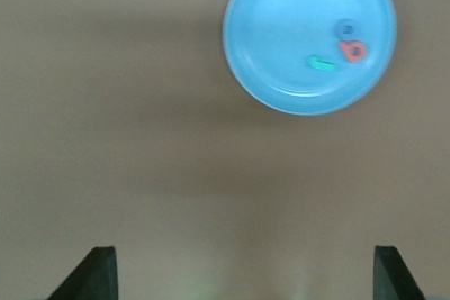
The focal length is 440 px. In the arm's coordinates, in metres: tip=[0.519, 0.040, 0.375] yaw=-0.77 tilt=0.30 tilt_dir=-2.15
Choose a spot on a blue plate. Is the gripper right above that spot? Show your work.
Blue plate: pixel (271, 25)
Where the gripper would land: (245, 26)
Gap right in the picture ≈ 0.030 m
Gap up in the picture ≈ -0.001 m
Picture right, in the arm's axes = (cos(yaw), sin(yaw)) = (cos(-0.77), sin(-0.77)) = (0.718, -0.696)
Picture up, in the arm's axes = (-sin(yaw), cos(yaw)) = (0.696, 0.718)
Move = gap right · picture right + gap up · picture up = 0.030 · (0.718, -0.696) + (-0.001) · (0.696, 0.718) = (0.021, -0.022) m
Target = tip + move = (0.519, 0.040) + (0.021, -0.022) = (0.540, 0.018) m
Distance to move = √(0.021² + (-0.022)²) = 0.030 m
Lined up (within 0.02 m)? 0.030 ≥ 0.02, so no
